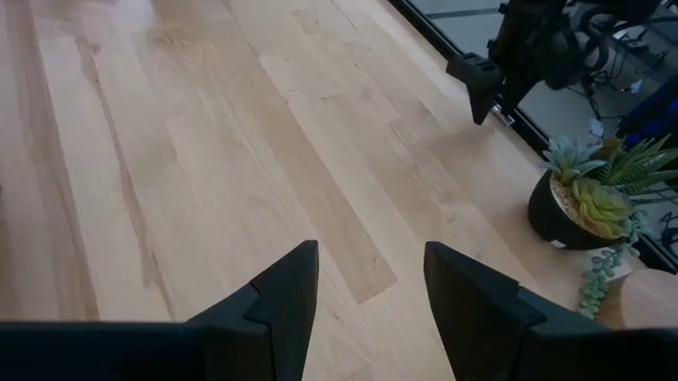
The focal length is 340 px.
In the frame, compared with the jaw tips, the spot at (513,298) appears lower.
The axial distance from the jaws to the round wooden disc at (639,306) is 17.7cm.
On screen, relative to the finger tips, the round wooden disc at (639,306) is lower.
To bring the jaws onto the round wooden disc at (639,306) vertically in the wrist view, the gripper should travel 16.6cm down.
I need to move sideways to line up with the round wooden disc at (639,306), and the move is 28.1cm right.
